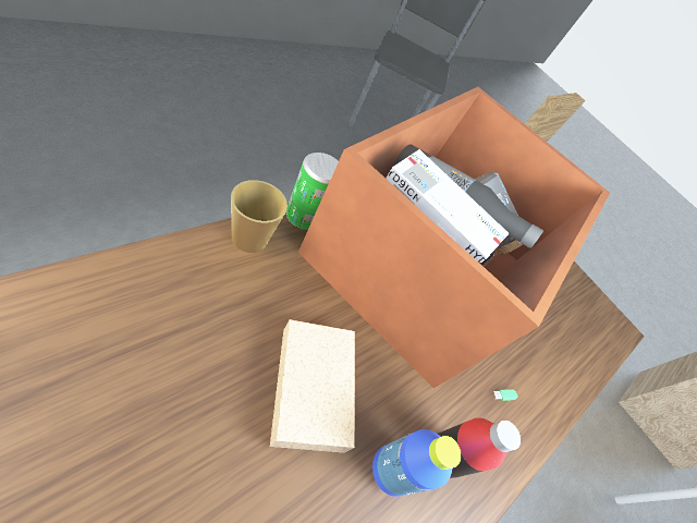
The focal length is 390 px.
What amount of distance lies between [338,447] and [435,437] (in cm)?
11.6

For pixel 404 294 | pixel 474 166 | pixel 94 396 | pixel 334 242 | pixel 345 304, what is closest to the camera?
pixel 94 396

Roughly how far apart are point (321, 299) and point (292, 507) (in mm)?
276

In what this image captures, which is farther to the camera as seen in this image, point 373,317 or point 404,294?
point 373,317

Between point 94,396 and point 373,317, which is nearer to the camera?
point 94,396

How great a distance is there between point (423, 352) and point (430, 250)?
17.6 cm

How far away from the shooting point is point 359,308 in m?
0.609

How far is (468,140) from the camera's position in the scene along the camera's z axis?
0.772m

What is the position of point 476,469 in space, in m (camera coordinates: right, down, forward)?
(0.148, 0.240, 0.451)

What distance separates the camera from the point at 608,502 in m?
1.617

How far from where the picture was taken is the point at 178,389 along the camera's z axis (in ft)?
1.520

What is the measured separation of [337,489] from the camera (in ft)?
1.524

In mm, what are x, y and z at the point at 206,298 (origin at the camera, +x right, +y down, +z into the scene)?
(-197, 51, 540)

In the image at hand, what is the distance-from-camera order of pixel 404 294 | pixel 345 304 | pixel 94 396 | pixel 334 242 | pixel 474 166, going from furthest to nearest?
pixel 474 166, pixel 345 304, pixel 334 242, pixel 404 294, pixel 94 396

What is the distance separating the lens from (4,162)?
1.502 meters

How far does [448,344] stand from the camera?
524mm

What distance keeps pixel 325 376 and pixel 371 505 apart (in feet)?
0.524

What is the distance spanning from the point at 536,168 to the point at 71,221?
62.07 inches

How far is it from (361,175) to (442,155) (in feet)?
1.344

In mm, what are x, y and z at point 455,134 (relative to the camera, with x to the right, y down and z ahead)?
(216, -255, 784)

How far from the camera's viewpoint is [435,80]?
2207 mm

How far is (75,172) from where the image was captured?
62.50 inches
